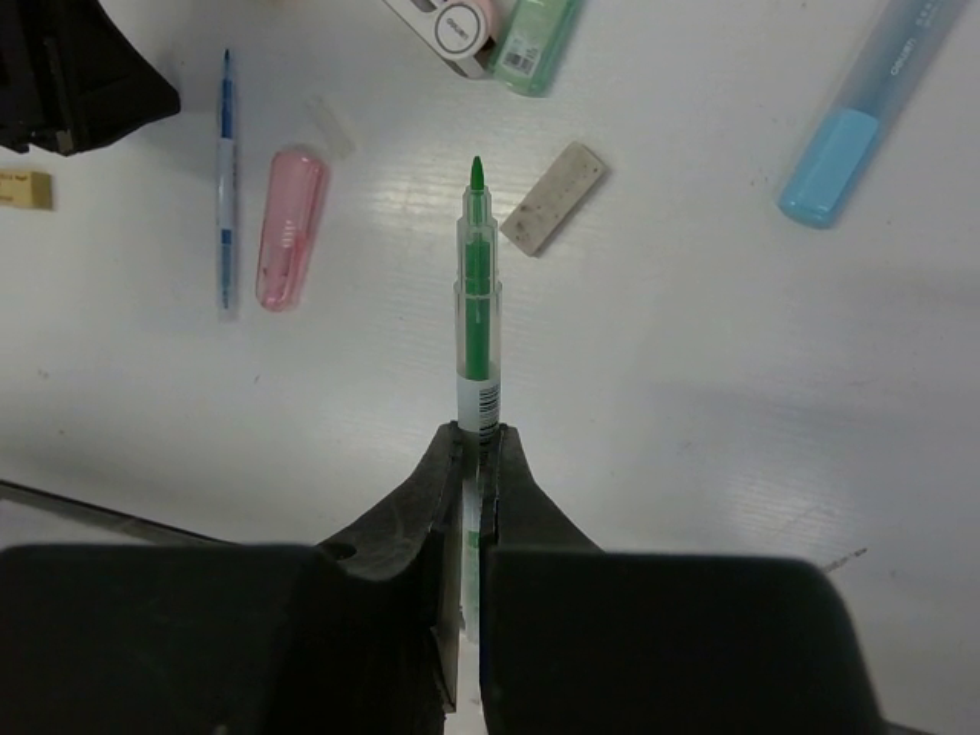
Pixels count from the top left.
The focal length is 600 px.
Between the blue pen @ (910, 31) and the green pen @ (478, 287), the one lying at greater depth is the blue pen.
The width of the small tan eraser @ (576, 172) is 2.0 centimetres.
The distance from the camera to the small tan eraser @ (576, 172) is 27.4 centimetres.
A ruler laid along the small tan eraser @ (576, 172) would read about 5.4 centimetres.
